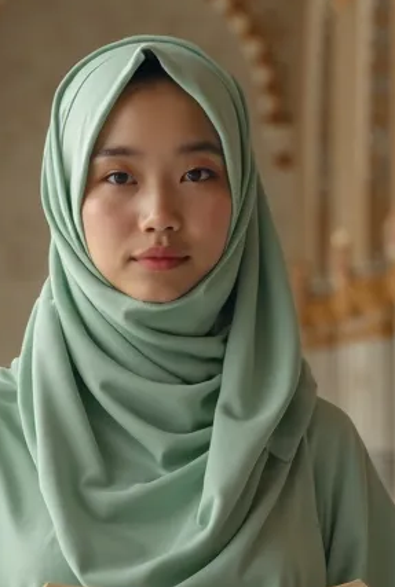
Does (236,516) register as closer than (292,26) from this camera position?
Yes

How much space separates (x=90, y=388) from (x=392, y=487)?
9.73 metres

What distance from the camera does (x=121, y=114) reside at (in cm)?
164

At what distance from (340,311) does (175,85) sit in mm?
10594

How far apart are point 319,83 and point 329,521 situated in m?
12.6

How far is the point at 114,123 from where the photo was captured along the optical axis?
5.38 ft

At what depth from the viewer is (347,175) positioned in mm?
12398

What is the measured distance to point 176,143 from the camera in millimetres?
1631

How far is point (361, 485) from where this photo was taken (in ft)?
5.66

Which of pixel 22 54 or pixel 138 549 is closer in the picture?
pixel 138 549

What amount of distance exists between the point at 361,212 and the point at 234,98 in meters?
10.2

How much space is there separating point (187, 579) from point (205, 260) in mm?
312

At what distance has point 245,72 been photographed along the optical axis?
15276 mm

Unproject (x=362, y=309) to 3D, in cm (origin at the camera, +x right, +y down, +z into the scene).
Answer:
(115, 12, 1162)

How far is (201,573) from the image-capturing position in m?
1.56

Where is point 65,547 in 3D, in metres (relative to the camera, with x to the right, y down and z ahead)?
(-0.13, 0.24, 1.56)

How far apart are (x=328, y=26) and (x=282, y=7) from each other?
1310 millimetres

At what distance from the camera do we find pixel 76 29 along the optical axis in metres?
15.1

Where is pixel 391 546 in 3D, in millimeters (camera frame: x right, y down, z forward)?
(205, 268, 1751)

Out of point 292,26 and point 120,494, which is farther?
point 292,26

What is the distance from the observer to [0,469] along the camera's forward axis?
5.38 feet
